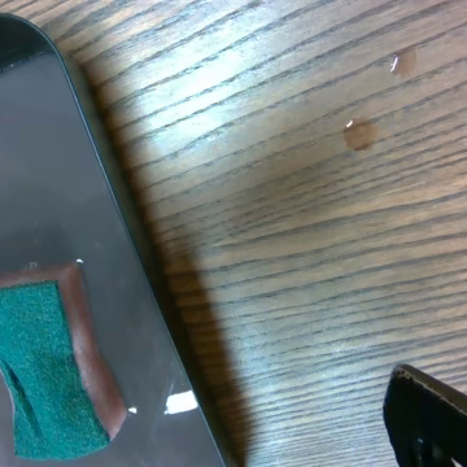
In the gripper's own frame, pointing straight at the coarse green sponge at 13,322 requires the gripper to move down.
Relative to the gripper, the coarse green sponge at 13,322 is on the left.
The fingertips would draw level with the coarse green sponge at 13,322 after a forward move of 8.6 centimeters.
